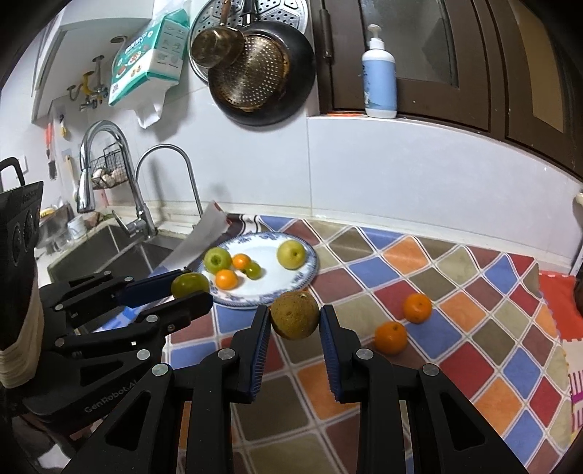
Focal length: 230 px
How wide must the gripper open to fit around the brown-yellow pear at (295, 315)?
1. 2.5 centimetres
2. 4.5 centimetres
1
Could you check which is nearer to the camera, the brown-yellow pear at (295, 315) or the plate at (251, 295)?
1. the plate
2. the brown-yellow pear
2
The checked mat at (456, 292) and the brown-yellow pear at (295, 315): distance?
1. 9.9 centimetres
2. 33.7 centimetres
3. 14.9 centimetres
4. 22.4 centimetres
2
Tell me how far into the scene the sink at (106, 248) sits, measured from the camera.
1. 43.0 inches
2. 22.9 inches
2
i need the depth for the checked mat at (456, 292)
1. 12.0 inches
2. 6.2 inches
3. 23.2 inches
1
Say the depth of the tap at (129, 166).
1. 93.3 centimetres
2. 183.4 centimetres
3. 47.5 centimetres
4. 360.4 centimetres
3
